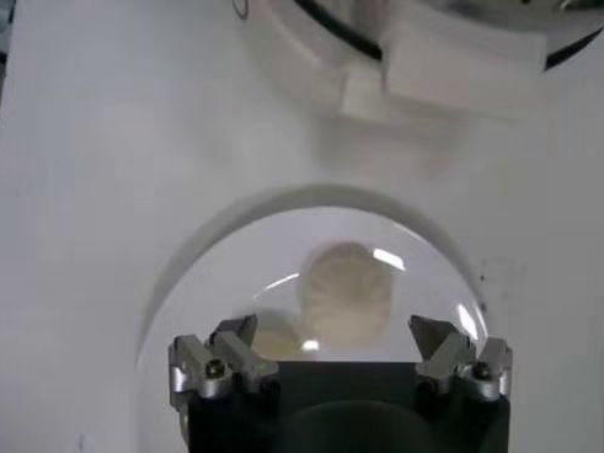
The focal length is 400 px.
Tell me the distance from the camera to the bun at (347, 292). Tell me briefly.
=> It's roughly 36.0 centimetres from the lens.
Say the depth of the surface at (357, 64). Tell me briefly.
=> Roughly 23.3 centimetres from the viewpoint.
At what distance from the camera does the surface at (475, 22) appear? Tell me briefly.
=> It's about 17.8 centimetres away.
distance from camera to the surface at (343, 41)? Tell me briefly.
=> 22.6 centimetres, roughly.
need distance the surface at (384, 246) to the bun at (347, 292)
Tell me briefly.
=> About 5.2 centimetres, straight-line.
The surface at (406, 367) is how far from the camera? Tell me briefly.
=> 15.9 centimetres, roughly.
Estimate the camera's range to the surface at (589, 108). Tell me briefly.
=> 41.4 centimetres or so.
